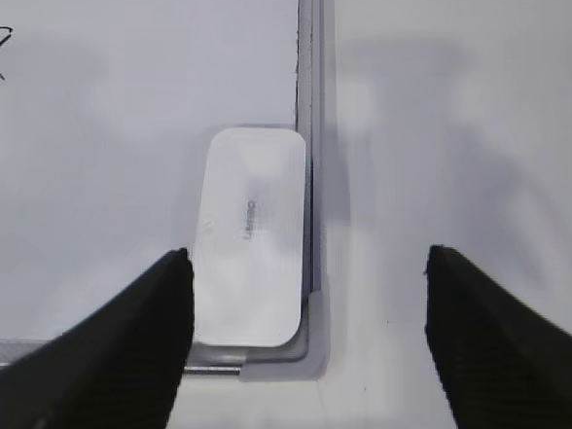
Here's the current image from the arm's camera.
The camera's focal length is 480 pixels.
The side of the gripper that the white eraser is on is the left.
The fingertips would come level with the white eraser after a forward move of 127 mm.
